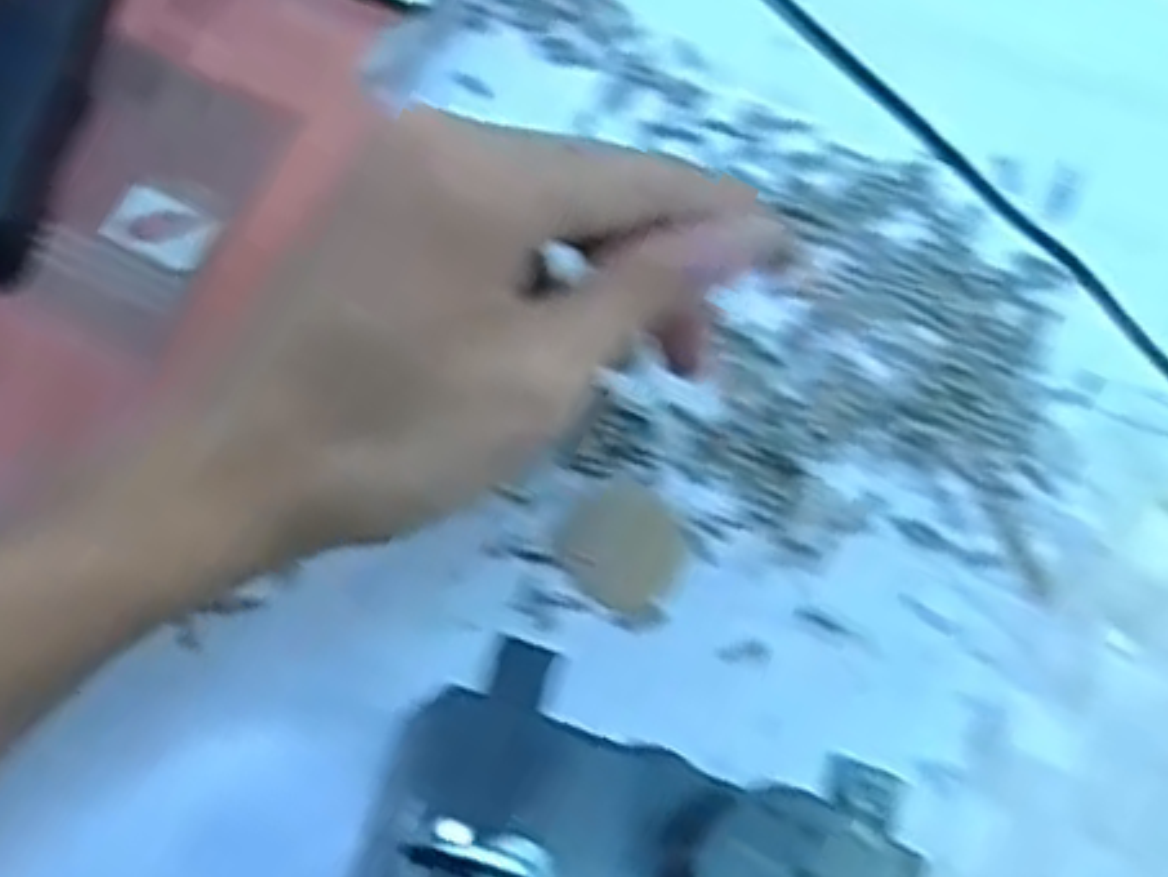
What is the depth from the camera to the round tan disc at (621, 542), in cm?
35.2
